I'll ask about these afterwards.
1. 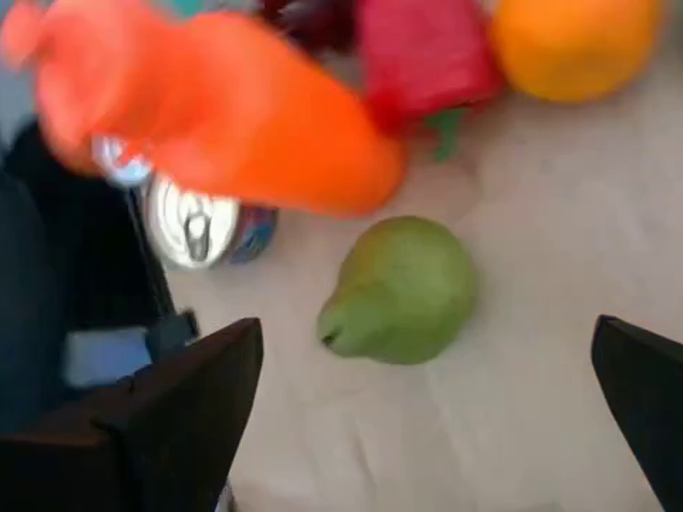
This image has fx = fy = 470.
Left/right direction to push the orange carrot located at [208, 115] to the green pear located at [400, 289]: right.
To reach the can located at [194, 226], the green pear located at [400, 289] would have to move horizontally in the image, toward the left.
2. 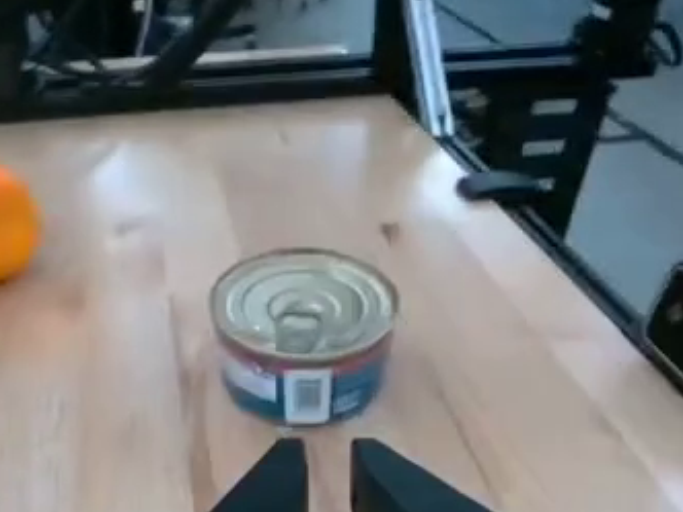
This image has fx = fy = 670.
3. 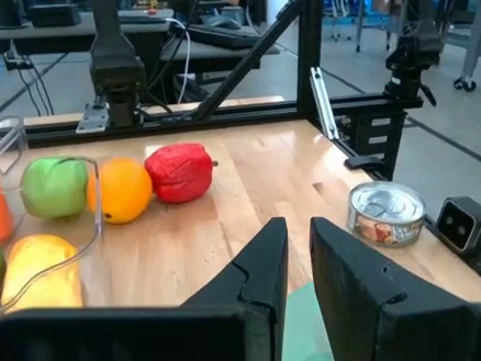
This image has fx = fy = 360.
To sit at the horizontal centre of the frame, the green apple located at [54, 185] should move right.
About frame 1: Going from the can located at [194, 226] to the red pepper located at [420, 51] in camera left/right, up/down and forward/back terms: 0.137 metres to the right, 0.070 metres up and 0.096 metres back.
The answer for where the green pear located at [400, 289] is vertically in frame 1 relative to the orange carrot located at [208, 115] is down.
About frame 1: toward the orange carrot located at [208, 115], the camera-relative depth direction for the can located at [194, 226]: closer
